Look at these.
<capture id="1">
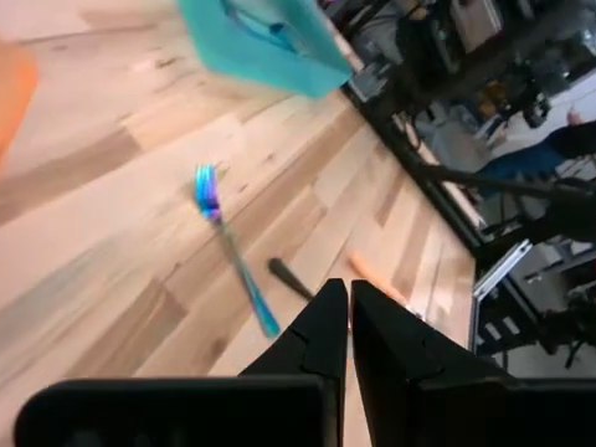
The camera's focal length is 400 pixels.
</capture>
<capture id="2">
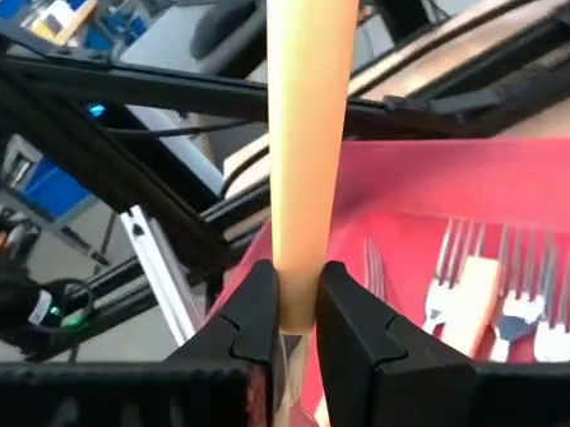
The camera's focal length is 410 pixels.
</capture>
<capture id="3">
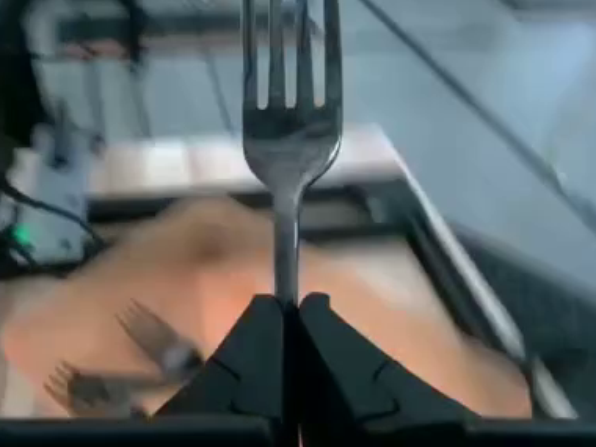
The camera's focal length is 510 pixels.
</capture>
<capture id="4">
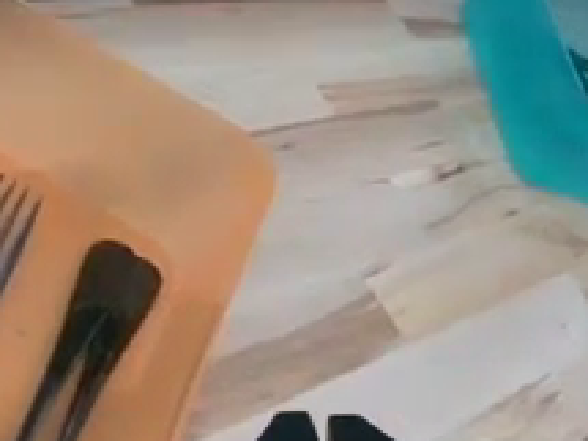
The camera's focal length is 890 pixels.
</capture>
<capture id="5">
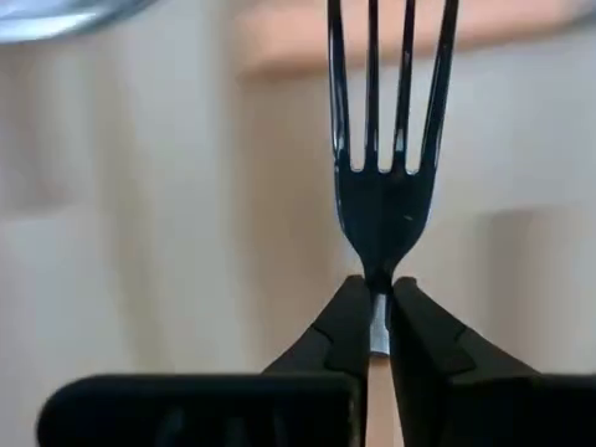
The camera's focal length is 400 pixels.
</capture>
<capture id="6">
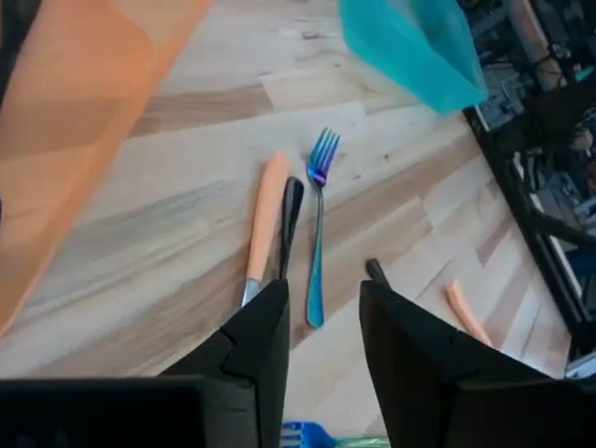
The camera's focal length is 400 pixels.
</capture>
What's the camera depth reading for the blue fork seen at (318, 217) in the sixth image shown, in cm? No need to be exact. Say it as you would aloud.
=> thirty-five centimetres
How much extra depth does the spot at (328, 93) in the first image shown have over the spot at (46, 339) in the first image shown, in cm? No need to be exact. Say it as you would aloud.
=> forty-five centimetres
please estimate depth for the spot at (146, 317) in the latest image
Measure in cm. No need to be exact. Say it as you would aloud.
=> twenty-two centimetres
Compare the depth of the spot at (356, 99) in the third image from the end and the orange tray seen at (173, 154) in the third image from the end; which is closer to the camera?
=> the orange tray seen at (173, 154) in the third image from the end
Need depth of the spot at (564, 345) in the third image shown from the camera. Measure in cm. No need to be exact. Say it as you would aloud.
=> seventy-five centimetres
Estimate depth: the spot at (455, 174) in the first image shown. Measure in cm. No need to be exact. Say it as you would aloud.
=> seventy-eight centimetres
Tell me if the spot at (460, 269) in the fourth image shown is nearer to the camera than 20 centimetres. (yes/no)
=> no
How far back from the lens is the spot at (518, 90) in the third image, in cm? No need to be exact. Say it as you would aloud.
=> two hundred sixty-four centimetres
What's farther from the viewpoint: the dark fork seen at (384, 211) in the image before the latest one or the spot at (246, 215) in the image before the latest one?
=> the spot at (246, 215) in the image before the latest one
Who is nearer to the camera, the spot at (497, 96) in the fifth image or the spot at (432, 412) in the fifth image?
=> the spot at (432, 412) in the fifth image
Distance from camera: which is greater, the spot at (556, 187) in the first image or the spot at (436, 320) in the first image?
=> the spot at (556, 187) in the first image
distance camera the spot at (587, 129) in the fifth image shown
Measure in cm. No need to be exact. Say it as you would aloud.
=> fourteen centimetres
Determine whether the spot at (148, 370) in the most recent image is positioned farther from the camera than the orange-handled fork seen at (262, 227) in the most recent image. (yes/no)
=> no
